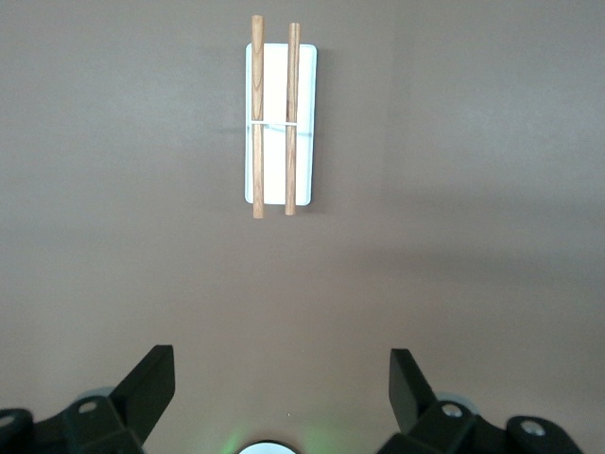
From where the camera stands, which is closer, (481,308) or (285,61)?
(285,61)

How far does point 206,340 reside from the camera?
64.8cm

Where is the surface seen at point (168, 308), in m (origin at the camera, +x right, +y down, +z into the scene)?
(-0.239, 0.136, 0.638)

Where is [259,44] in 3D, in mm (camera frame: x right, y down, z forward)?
(-54, -218, 427)

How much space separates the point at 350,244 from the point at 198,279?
0.868ft

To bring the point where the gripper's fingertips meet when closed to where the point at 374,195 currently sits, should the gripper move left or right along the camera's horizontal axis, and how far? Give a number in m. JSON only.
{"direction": "right", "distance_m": 0.120}

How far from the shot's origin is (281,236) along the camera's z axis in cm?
60.3

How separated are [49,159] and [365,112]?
1.677ft

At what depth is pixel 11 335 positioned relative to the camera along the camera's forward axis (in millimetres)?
659

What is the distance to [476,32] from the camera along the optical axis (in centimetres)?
52.6

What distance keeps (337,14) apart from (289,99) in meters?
0.170

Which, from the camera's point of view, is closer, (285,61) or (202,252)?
(285,61)

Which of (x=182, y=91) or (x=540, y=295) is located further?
(x=540, y=295)

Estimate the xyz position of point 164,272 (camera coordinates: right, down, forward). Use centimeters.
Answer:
(-24.2, 7.1, 62.4)

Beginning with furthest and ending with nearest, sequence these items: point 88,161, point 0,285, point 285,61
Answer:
point 0,285, point 88,161, point 285,61

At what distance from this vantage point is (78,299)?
0.640 meters

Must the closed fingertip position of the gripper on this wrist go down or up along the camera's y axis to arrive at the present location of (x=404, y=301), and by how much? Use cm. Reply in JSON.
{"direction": "down", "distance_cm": 5.6}

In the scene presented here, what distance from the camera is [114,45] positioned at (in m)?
0.549

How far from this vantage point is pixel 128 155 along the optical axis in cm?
58.3

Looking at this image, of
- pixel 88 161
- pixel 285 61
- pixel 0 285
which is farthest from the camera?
pixel 0 285

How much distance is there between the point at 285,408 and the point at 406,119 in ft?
1.780

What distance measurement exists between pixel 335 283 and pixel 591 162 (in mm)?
439

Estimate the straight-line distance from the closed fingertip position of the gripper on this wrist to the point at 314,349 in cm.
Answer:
50.2

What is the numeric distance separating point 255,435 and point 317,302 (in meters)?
0.295

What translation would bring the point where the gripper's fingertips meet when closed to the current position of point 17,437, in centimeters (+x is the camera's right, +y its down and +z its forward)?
(-6.4, -0.9, -7.0)

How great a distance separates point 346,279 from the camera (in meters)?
0.614

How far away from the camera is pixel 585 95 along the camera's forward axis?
21.21 inches
